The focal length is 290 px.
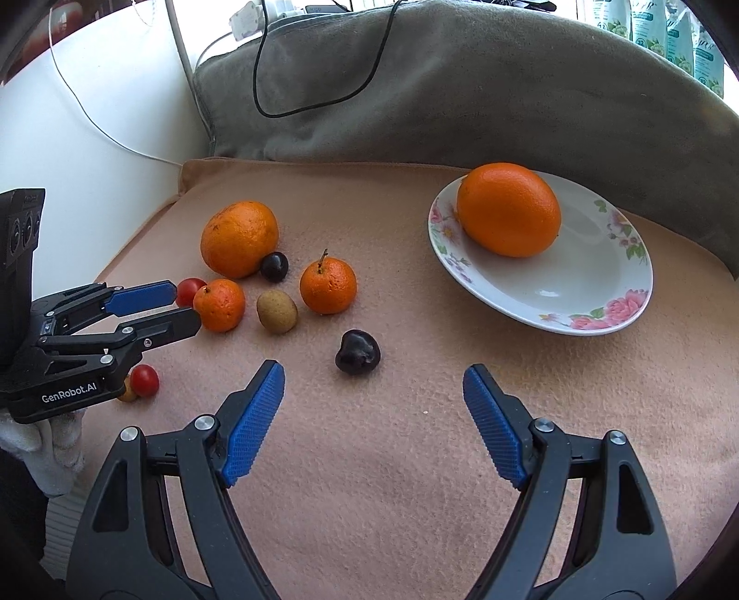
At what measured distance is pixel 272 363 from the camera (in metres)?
0.107

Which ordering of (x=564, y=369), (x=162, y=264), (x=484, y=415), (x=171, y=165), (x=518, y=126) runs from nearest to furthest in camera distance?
(x=484, y=415)
(x=564, y=369)
(x=518, y=126)
(x=162, y=264)
(x=171, y=165)

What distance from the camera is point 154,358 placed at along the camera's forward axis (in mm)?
180

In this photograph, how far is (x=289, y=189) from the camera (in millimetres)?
311

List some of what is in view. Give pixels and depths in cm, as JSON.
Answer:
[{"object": "floral plate", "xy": [601, 296], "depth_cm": 14.5}, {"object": "dark cherry", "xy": [358, 352], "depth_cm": 14.8}]

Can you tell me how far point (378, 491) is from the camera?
112 millimetres

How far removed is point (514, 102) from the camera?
0.177 meters

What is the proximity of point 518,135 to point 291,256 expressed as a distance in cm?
23.0

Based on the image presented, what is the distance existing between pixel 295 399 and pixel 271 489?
5.6 cm

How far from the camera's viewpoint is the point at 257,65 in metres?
0.224

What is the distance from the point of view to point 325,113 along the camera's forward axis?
0.882 ft

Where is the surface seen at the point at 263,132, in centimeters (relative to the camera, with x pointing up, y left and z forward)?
(22.8, 15.5, 34.1)

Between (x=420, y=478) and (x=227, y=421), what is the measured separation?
0.093 m

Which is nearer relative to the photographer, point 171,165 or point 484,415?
point 484,415

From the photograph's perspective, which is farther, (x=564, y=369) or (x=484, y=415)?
(x=564, y=369)

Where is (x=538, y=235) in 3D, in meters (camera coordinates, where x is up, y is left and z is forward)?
(0.036, -0.107, 0.157)

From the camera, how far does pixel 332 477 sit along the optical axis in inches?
4.65

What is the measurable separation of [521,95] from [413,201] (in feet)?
0.472
